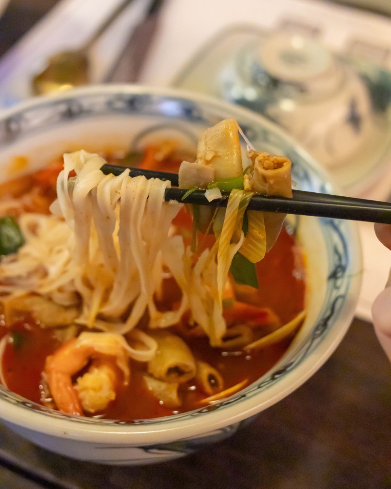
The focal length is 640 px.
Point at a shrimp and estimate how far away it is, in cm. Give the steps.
Pixel: (96, 375)
Edge pixels: (56, 404), (122, 336)
Span in the image = sqrt((122 - 56)**2 + (404 - 336)**2) = 95 px
Actual span ~ 4.5 cm
Distance from the camera = focal length * actual span / span in the image = 640 * 4.5 / 95 = 30.3 cm
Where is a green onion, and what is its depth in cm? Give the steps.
Pixel: (244, 271)
Edge pixels: (233, 255), (256, 288)
Span in the image = sqrt((256 - 233)**2 + (288 - 255)**2) = 40 px
Actual span ~ 1.8 cm
Distance from the camera = focal length * actual span / span in the image = 640 * 1.8 / 40 = 28.8 cm
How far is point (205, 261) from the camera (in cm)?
30.5
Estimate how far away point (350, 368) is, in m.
0.338
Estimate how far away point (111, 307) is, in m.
0.329
